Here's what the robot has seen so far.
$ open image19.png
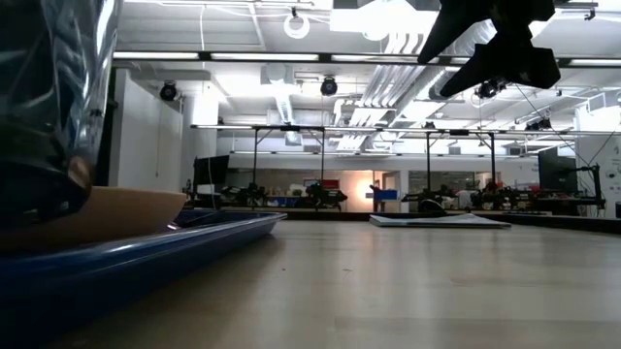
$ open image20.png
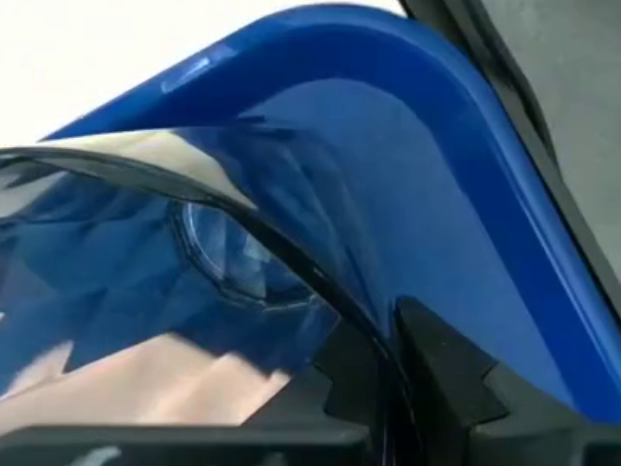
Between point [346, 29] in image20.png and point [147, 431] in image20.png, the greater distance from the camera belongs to point [346, 29] in image20.png.
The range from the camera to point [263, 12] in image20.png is 21.3 cm.
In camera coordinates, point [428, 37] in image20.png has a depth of 19.1 cm.
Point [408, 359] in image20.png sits 8.5 cm from the camera.
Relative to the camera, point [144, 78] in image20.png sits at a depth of 21.6 cm.
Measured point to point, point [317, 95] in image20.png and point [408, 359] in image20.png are 14.7 cm apart.
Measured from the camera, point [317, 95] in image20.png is 20.9 cm away.
